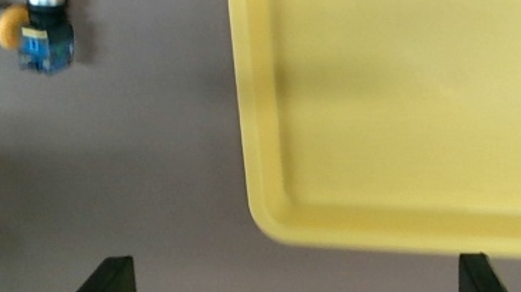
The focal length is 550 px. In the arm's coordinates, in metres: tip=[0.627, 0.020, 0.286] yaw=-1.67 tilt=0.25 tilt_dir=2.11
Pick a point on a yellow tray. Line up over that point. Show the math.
Yellow tray: pixel (459, 87)
Spot straight below the gripper: (389, 44)
Offset right in the picture ~ 0.057 m
Offset up in the picture ~ -0.034 m
Picture right, in the arm's axes = (cos(yaw), sin(yaw)) = (cos(-1.67), sin(-1.67)) = (-0.099, -0.995)
Picture up, in the arm's axes = (-sin(yaw), cos(yaw)) = (0.995, -0.099)
Move = offset right * picture right + offset up * picture up = 0.057 * (-0.099, -0.995) + (-0.034) * (0.995, -0.099) = (-0.039, -0.053) m
Goal = tip + move = (0.627, 0.020) + (-0.039, -0.053) = (0.588, -0.033) m
Distance to move = sqrt((-0.039)**2 + (-0.053)**2) = 0.066 m
Lined up already (within 0.02 m)? 0.066 >= 0.02, so no
